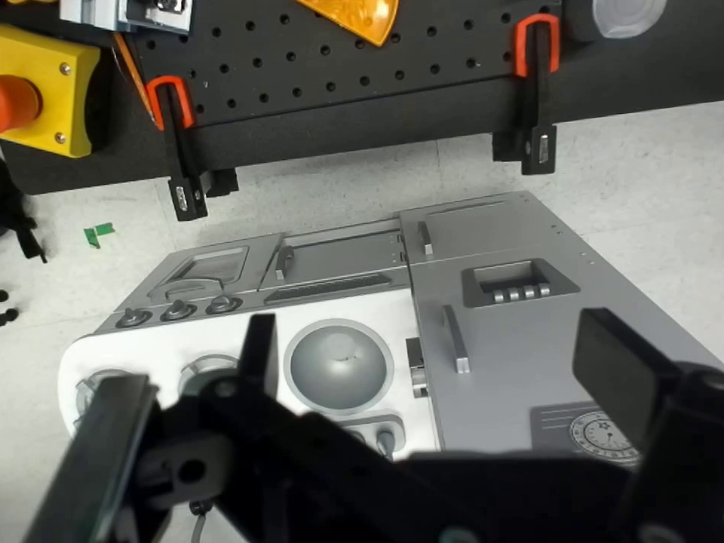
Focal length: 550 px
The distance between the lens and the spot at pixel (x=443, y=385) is 21.9 in.
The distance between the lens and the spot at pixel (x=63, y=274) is 50.4 in.
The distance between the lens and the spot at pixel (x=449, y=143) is 45.8 in.
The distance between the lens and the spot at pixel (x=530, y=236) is 35.0 in.
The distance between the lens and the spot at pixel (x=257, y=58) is 16.1 in.
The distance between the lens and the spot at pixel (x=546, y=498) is 3.5 in.
